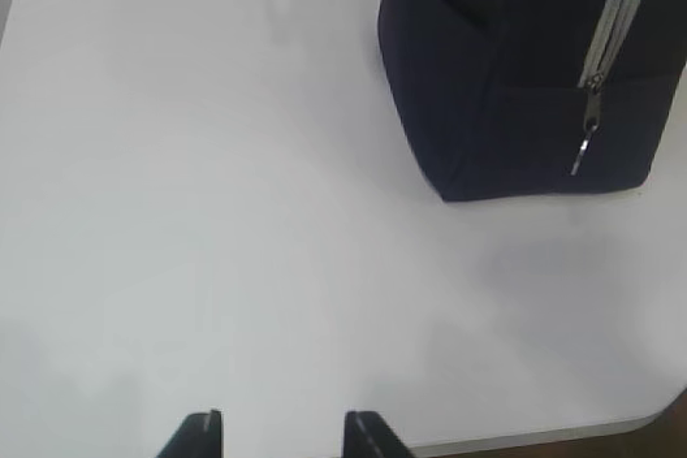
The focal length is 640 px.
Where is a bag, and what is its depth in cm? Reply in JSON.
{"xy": [532, 90], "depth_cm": 35.2}
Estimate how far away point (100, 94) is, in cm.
53.0
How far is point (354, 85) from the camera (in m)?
0.518
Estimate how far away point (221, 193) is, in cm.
45.4
